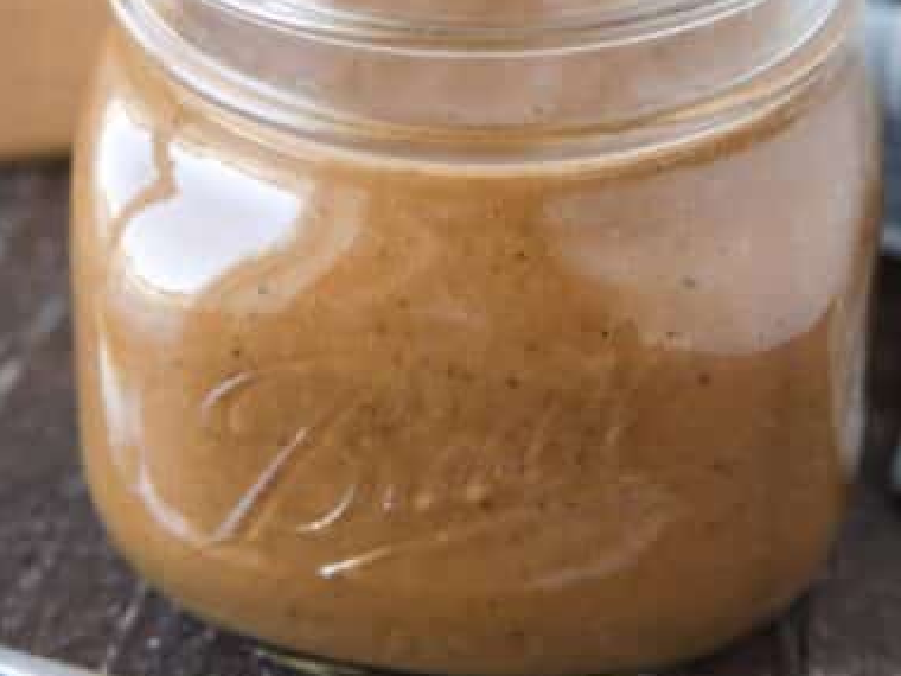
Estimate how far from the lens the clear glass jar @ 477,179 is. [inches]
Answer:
20.1 in from the camera.
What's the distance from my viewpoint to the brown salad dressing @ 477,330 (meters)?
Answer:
The depth is 0.513 m.
